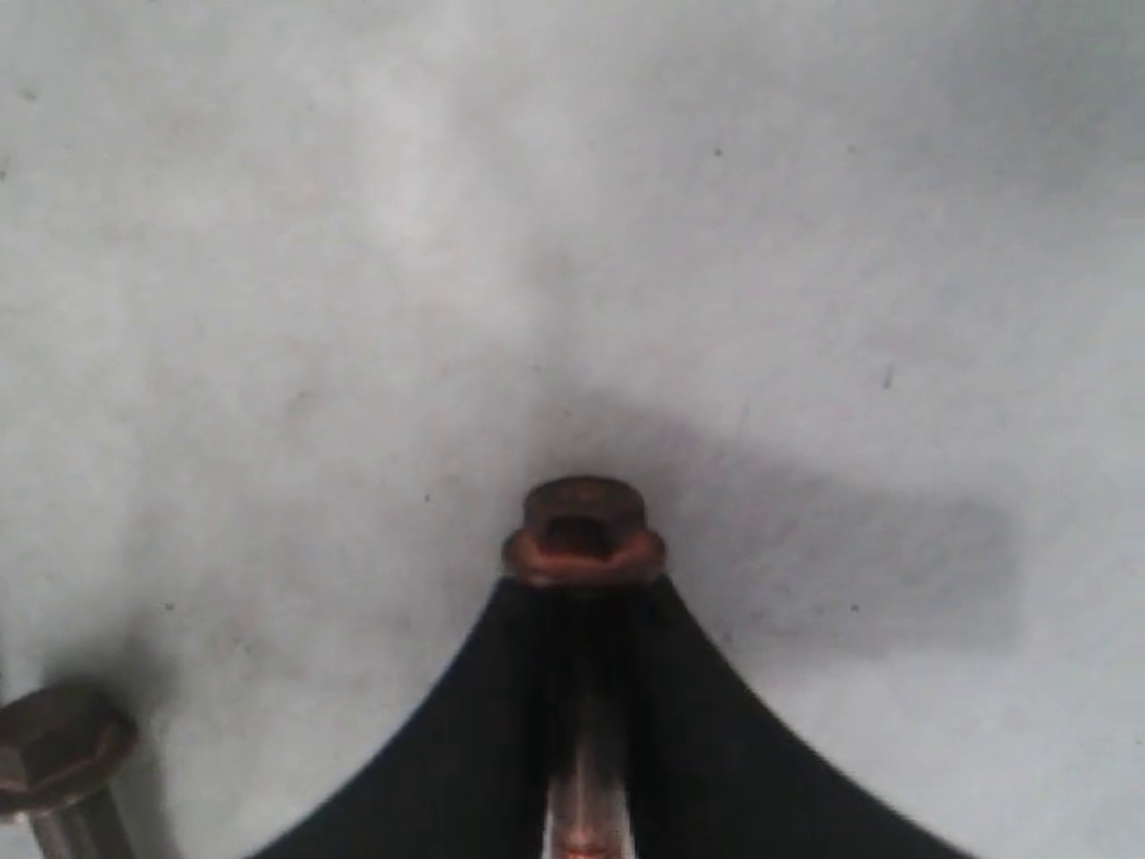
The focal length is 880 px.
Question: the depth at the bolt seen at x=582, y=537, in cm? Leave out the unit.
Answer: 10.4

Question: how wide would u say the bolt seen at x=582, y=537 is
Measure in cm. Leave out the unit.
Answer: 1.6

